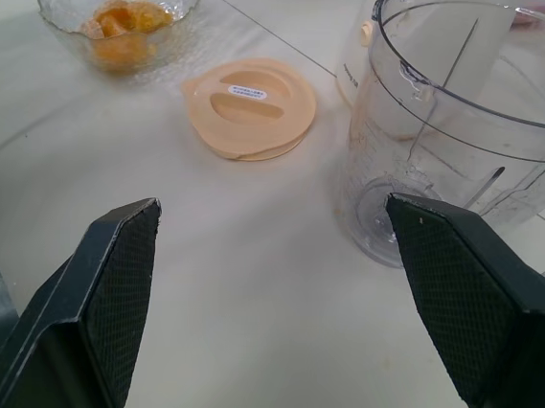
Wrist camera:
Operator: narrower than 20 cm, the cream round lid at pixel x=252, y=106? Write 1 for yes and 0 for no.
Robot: 1
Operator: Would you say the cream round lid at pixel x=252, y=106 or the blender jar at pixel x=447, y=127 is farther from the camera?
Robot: the cream round lid
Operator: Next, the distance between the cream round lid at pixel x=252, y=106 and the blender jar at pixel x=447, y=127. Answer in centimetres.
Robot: 22.9 cm
